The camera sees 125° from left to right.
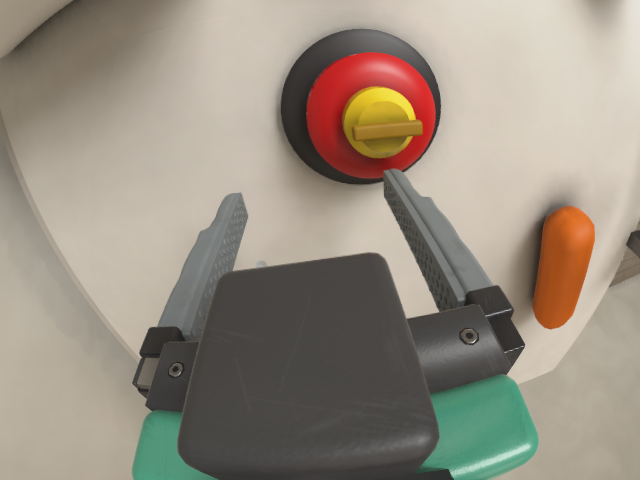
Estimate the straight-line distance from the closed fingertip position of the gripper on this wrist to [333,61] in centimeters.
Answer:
9.0

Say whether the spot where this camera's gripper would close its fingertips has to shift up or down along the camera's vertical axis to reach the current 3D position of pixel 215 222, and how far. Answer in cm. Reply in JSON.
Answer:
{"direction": "down", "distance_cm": 1.8}

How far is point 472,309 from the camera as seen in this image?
62 millimetres

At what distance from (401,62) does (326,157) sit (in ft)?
0.242

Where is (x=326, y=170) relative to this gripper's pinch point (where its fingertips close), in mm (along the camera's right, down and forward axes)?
(9, -24, 44)

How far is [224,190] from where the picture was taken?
0.752ft

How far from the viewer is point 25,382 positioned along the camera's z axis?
220 millimetres

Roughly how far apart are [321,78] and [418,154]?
76 millimetres

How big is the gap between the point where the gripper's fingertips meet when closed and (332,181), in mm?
67

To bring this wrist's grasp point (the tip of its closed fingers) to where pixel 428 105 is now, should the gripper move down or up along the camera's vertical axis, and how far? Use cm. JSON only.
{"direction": "up", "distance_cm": 5.3}

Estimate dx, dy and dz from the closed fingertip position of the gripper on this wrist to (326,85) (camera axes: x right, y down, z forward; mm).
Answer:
(7, -59, -19)

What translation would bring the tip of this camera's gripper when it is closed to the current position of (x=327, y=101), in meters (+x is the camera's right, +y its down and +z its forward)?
(0.008, -0.050, -0.016)

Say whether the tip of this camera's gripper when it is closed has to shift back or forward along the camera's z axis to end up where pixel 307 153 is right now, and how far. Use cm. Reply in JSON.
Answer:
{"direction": "forward", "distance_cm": 3.6}

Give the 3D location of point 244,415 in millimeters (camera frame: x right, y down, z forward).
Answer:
(-9, 20, 29)

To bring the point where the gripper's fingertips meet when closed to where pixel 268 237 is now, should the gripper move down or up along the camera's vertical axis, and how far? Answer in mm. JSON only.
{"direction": "down", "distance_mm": 25}

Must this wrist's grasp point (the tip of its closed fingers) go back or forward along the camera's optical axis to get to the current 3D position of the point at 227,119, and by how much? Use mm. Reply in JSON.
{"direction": "forward", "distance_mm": 30}

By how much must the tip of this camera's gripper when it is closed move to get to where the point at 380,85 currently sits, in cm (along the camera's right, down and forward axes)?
(3.7, -5.9, -2.1)

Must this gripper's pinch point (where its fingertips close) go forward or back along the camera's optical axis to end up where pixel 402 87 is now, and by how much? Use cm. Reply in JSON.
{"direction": "back", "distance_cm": 2.1}

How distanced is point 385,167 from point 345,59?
0.070 meters

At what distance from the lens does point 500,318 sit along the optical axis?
0.069 m
